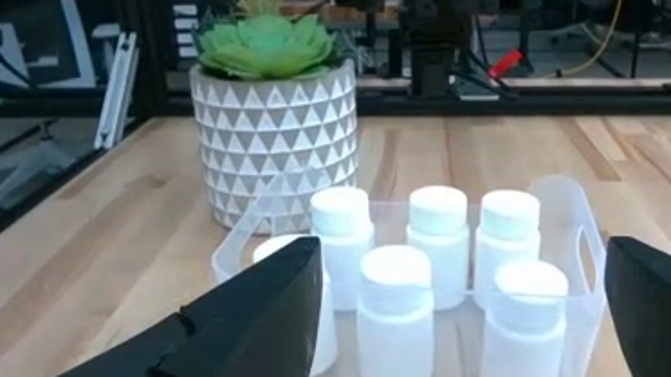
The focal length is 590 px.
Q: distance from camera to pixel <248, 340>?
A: 7.0 centimeters
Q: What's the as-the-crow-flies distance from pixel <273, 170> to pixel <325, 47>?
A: 10.3 centimeters
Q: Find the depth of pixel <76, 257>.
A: 48.0 centimeters
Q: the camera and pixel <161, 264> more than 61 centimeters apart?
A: no
